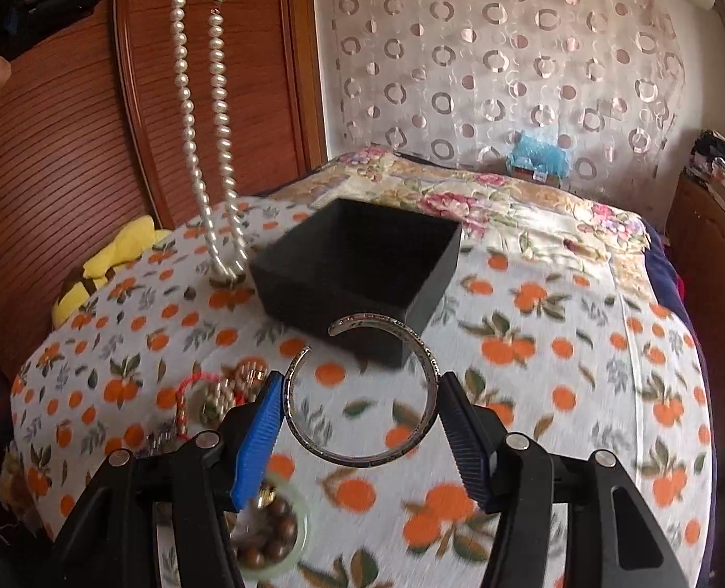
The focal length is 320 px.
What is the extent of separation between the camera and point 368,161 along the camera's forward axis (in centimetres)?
131.8

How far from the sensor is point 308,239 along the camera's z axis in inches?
11.15

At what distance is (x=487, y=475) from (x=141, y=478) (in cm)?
8.7

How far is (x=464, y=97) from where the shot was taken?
159.7 cm

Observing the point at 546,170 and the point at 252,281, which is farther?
the point at 546,170

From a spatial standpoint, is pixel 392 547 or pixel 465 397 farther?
pixel 392 547

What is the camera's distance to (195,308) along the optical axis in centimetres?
28.0

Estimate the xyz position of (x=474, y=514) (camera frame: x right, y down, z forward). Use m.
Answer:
(0.062, 0.121, 0.136)

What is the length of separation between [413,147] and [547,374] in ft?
6.805

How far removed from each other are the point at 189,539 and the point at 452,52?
2129 mm

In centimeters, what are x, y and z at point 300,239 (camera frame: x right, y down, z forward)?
(-5.4, -4.8, 27.3)

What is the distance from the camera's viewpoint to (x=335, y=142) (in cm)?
220.9

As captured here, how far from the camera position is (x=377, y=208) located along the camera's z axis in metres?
0.289

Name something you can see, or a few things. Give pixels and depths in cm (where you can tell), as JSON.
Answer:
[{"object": "wooden wardrobe", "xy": [81, 159]}, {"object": "necklace", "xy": [187, 107]}, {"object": "orange-print cloth", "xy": [569, 365], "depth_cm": 20.3}, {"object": "open black box", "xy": [358, 261], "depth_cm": 31.7}, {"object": "silver open bangle", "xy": [364, 391]}]

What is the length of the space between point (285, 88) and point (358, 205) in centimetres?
112.9

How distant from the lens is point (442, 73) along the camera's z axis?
1554 millimetres

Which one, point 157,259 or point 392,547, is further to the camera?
point 157,259

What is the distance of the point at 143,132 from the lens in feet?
2.110
